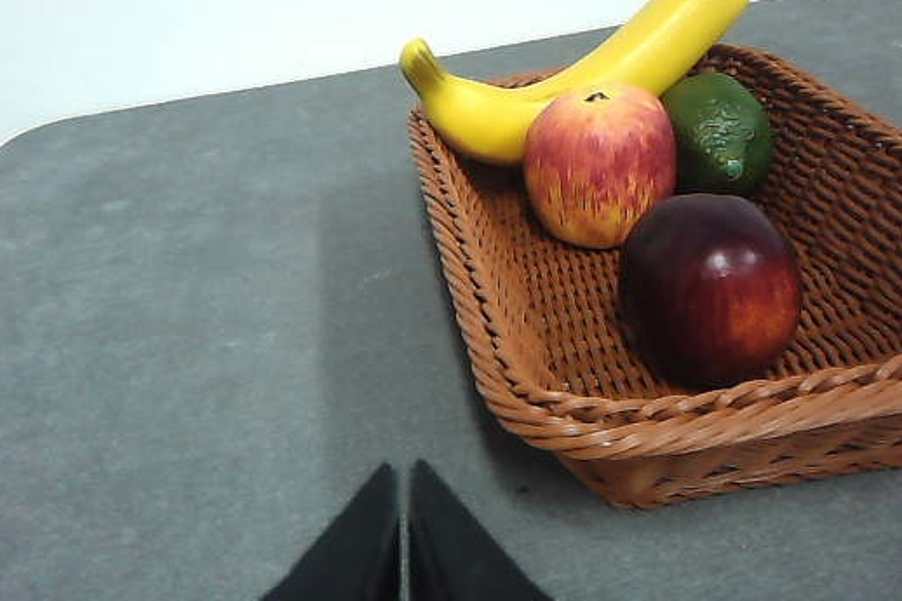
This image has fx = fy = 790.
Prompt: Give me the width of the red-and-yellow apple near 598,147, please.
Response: 66 millimeters

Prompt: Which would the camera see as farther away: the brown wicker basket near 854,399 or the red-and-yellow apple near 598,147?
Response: The red-and-yellow apple

